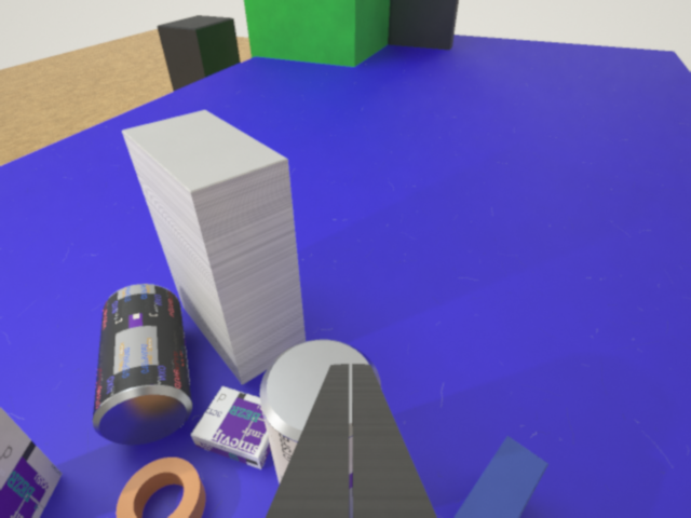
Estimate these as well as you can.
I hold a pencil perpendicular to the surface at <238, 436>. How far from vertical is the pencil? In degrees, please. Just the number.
0
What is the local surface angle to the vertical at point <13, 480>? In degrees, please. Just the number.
0
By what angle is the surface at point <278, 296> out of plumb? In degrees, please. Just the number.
0
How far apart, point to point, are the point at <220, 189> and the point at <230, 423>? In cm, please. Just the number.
17.9
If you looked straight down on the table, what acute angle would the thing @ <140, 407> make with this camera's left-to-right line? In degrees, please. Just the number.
69
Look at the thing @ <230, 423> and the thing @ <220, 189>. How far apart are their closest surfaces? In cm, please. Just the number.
1.6
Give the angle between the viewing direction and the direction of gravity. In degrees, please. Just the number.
51
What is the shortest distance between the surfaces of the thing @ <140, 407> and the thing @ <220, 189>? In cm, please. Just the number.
0.7
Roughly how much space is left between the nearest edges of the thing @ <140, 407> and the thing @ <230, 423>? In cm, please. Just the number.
1.0
